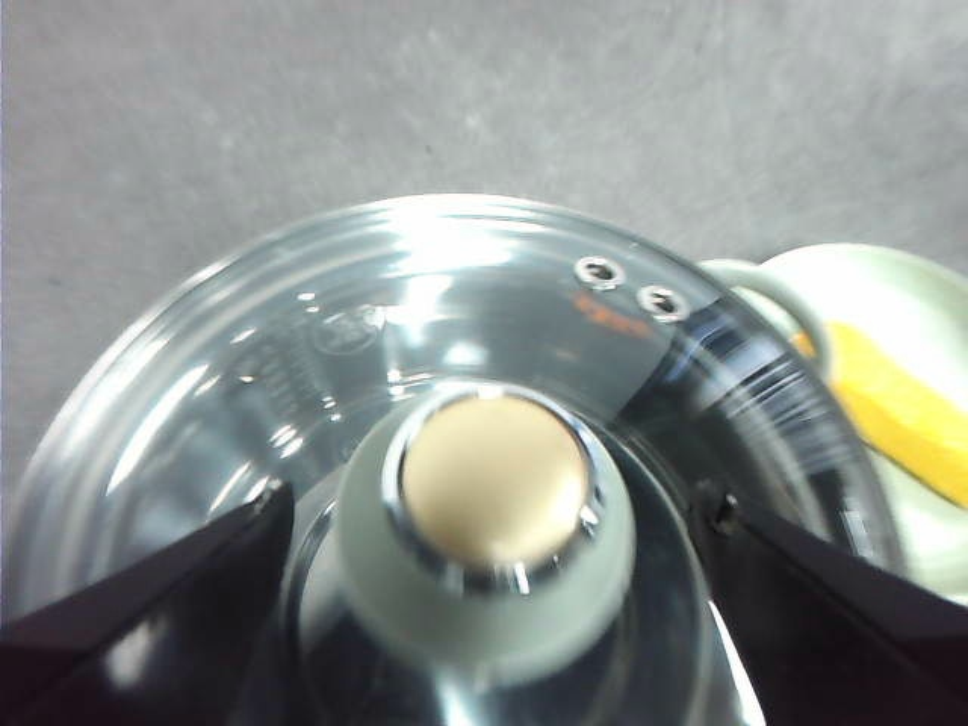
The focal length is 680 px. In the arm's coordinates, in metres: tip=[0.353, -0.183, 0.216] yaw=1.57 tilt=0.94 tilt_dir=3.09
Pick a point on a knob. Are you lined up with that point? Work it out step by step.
Knob: at (492, 515)
Where the gripper would land if it went straight down: (491, 519)
Gap right in the picture ≈ 0.000 m
Gap up in the picture ≈ 0.001 m
Picture right, in the arm's axes = (cos(yaw), sin(yaw)) = (cos(1.57), sin(1.57)) = (0.001, 1.000)
Picture up, in the arm's axes = (-sin(yaw), cos(yaw)) = (-1.000, 0.001)
Move = gap right × picture right + gap up × picture up = 0.000 × (0.001, 1.000) + 0.001 × (-1.000, 0.001) = (-0.001, 0.000) m
Target = tip + move = (0.353, -0.183) + (-0.001, 0.000) = (0.352, -0.183) m
Distance to move = √((-0.001)² + 0.000²) = 0.001 m
Lined up (within 0.02 m)? 0.001 < 0.02, so yes
